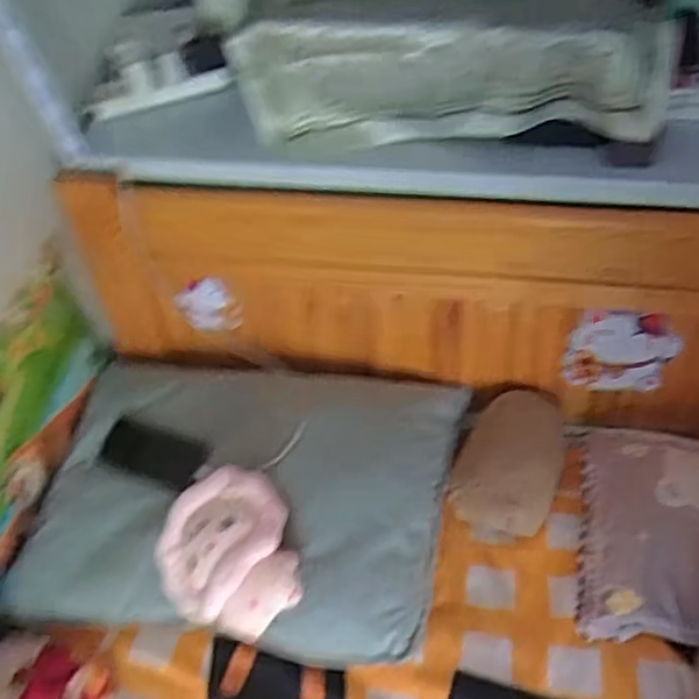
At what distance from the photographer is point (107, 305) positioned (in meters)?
1.163

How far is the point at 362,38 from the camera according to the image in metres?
0.875

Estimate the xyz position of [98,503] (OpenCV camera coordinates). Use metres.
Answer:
(-0.349, 0.213, 1.020)

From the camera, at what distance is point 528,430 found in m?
1.093

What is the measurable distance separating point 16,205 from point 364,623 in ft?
2.436

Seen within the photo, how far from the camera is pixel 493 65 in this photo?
849mm

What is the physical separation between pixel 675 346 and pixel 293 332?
0.537 m

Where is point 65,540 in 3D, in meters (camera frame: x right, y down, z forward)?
(-0.392, 0.263, 1.013)

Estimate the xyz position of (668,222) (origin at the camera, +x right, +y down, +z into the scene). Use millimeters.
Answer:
(382, -152, 881)

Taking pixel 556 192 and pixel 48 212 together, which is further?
pixel 48 212

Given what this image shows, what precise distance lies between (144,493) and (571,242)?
0.663 metres

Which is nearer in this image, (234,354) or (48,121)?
(48,121)

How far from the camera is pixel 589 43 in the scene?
807 mm

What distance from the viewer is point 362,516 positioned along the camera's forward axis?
99.7cm

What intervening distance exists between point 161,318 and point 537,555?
2.212 ft

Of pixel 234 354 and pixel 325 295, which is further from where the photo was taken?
pixel 234 354

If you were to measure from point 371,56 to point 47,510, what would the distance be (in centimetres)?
76.3

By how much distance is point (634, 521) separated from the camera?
94.5 centimetres

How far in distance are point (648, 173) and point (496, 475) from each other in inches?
17.35

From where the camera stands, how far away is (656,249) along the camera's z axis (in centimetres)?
89.2

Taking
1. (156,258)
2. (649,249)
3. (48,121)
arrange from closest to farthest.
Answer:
1. (649,249)
2. (48,121)
3. (156,258)

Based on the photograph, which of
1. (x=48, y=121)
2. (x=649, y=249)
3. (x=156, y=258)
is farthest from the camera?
(x=156, y=258)

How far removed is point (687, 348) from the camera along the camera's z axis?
3.245 feet
